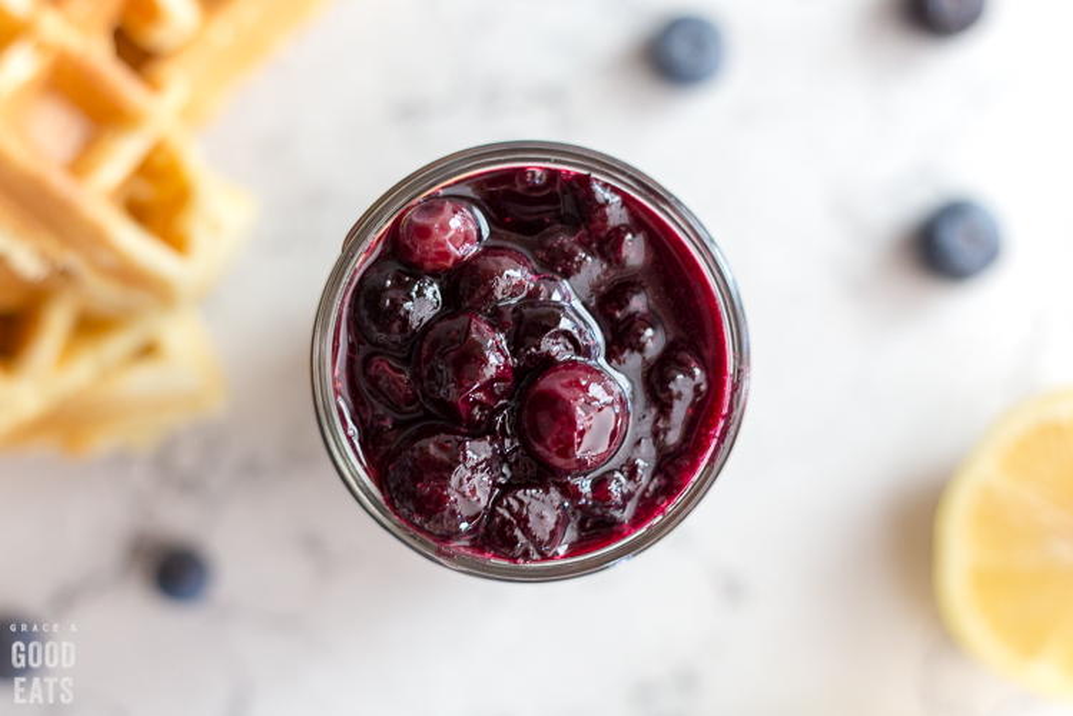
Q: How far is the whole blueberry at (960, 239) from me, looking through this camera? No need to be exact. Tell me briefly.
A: That's 0.27 m.
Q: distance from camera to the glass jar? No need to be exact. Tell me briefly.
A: 0.21 m or so.
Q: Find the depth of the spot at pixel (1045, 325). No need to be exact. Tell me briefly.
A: Its depth is about 0.28 m.
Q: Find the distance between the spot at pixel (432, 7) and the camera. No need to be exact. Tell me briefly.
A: Around 0.27 m.
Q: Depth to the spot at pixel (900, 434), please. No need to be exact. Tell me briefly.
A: Approximately 0.28 m.
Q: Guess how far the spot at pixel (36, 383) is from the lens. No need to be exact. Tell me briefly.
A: That's 0.25 m.
